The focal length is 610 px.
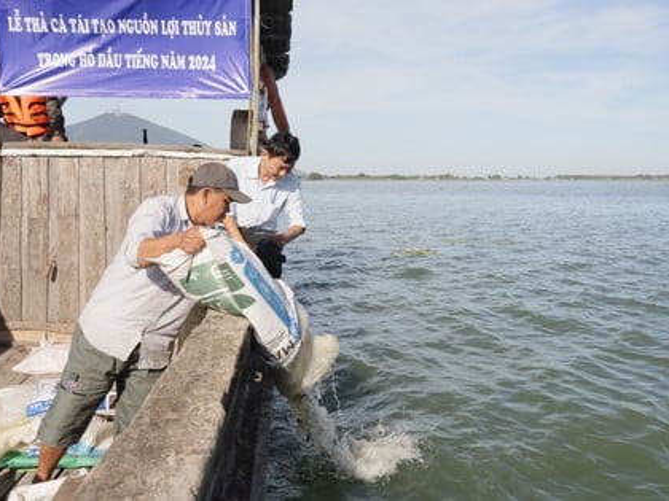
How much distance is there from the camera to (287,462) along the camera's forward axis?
17.4ft

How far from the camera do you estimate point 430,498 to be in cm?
492

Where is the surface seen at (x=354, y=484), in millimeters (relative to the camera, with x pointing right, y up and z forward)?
(163, -1928, 5004)

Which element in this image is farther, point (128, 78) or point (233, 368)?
point (128, 78)

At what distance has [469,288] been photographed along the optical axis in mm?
13782

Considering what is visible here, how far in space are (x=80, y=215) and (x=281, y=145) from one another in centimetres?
212

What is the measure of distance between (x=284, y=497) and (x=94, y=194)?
10.6 feet

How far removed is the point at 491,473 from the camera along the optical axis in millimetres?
5355

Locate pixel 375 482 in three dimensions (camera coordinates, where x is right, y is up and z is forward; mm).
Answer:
(338, -1940, 5071)

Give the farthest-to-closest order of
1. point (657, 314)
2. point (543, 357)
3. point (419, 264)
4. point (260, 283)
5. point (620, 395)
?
1. point (419, 264)
2. point (657, 314)
3. point (543, 357)
4. point (620, 395)
5. point (260, 283)

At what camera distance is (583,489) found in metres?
5.11

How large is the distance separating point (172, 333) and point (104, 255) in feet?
8.52

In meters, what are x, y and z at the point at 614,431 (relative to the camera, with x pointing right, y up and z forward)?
(2.82, -1.83, 6.14)

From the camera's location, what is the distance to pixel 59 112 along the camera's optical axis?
700 cm

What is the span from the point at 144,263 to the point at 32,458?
159 cm

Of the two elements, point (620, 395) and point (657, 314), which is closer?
point (620, 395)

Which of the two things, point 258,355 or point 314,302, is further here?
point 314,302

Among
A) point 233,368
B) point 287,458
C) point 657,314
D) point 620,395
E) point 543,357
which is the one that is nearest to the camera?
point 233,368

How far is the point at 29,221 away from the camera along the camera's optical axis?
18.7 feet

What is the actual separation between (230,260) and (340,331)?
23.9 feet

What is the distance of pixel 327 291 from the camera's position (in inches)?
540

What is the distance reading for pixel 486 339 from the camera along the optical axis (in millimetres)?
9538

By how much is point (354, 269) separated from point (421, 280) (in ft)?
8.25
